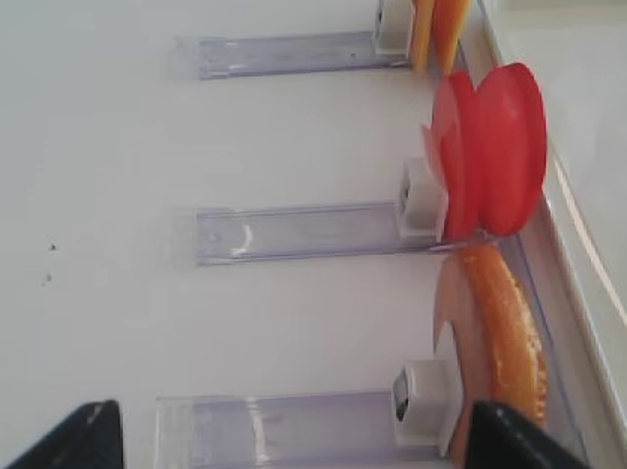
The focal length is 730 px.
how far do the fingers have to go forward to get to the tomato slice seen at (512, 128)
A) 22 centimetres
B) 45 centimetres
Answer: A)
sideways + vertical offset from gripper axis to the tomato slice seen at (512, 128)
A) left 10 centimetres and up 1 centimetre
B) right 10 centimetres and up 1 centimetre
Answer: B)
